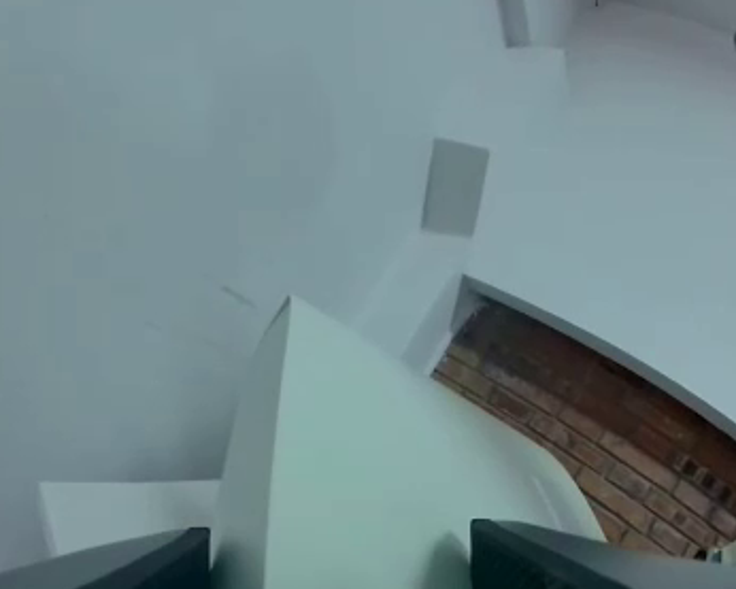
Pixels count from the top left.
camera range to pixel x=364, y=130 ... 64.5 cm
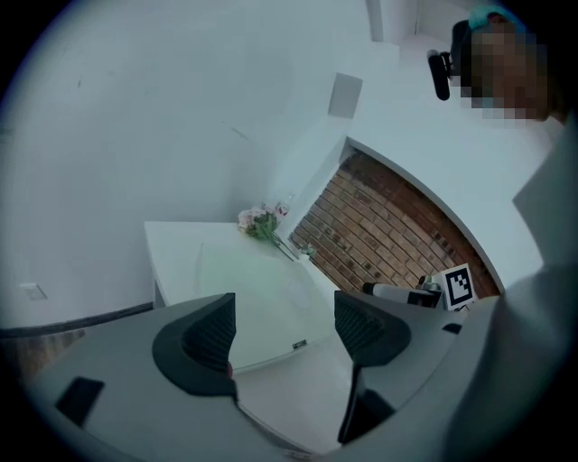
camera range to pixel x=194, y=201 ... 44.7 cm
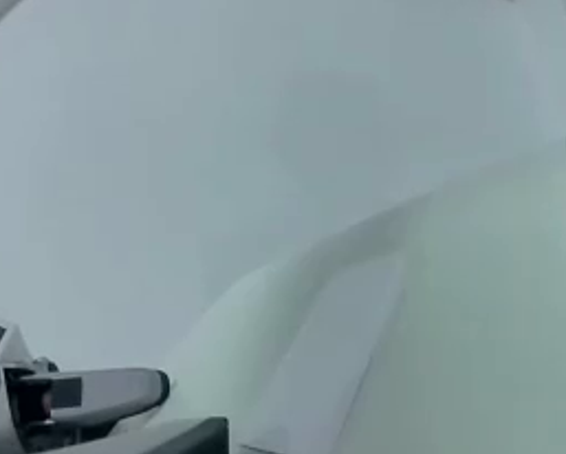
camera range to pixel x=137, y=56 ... 79.7 cm
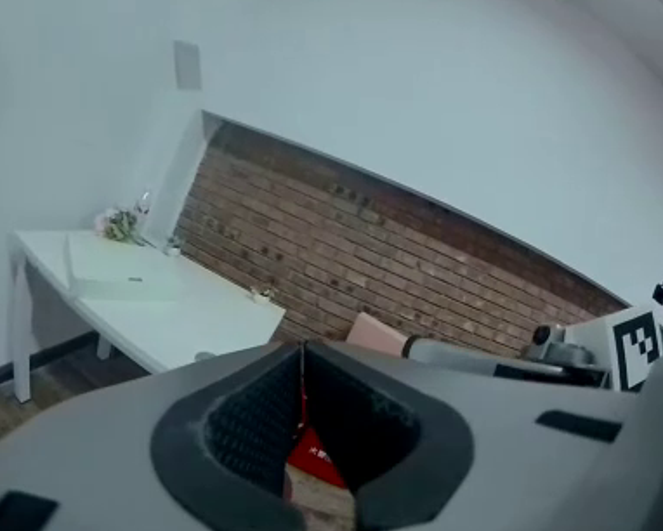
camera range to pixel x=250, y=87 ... 101.8 cm
